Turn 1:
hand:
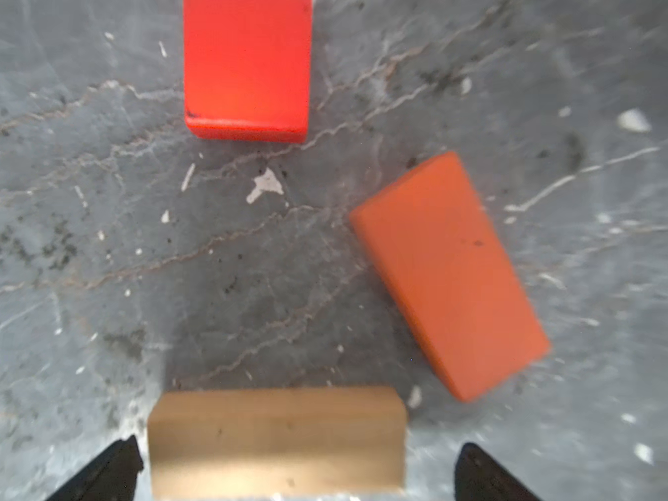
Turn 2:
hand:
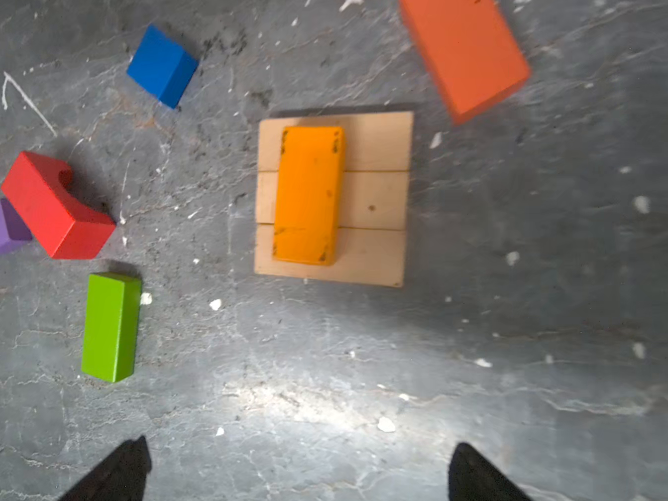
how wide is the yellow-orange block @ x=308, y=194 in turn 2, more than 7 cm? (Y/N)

N.

